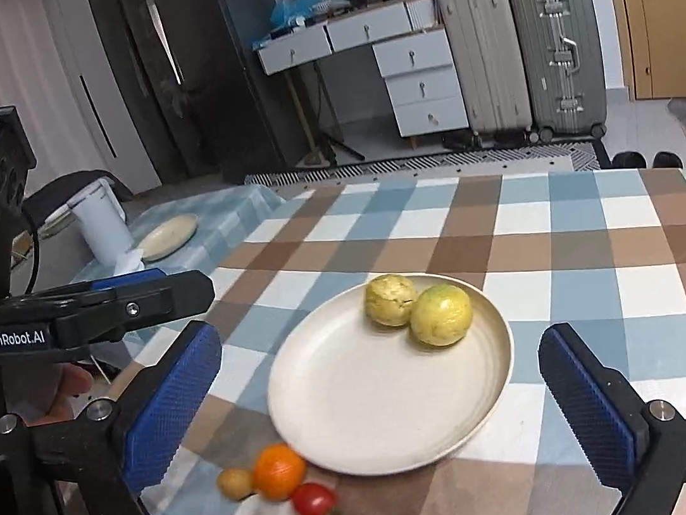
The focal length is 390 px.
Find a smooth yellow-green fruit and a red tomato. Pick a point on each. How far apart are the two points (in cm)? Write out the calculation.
Smooth yellow-green fruit: at (441, 315), depth: about 29.0 cm
Red tomato: at (314, 501), depth: about 19.7 cm
Offset across the image: about 13.7 cm
Depth offset = 29.0 - 19.7 = 9.3 cm
Straight-line distance = sqrt(offset across the image^2 + depth offset^2) = sqrt(13.7^2 + 9.3^2) = 16.6 cm
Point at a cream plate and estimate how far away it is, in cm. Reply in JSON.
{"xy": [360, 398], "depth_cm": 28.8}
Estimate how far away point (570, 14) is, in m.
1.265
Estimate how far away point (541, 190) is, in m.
0.472
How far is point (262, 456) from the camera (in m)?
0.222
